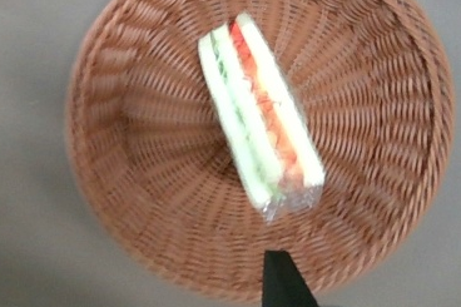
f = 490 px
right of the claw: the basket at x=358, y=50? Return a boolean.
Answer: true
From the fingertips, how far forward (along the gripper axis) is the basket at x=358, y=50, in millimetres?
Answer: 247 mm
